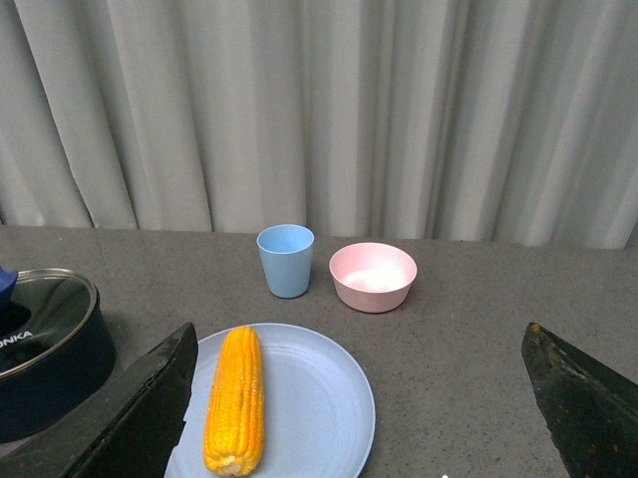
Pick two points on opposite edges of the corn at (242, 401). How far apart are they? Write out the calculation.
Real size ~ 5.0 cm
Edge pixels: (210, 400), (263, 402)
Size in the image = sqrt((263 - 210)**2 + (402 - 400)**2) = 53 px
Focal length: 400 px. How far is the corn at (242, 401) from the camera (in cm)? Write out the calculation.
Distance = focal length * real size / size in the image = 400 * 5.0 / 53 = 37.7 cm
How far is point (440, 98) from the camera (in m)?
0.60
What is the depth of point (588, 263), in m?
0.64
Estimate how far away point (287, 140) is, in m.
0.64
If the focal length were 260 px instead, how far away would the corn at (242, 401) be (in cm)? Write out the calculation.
Distance = focal length * real size / size in the image = 260 * 5.0 / 53 = 24.5 cm
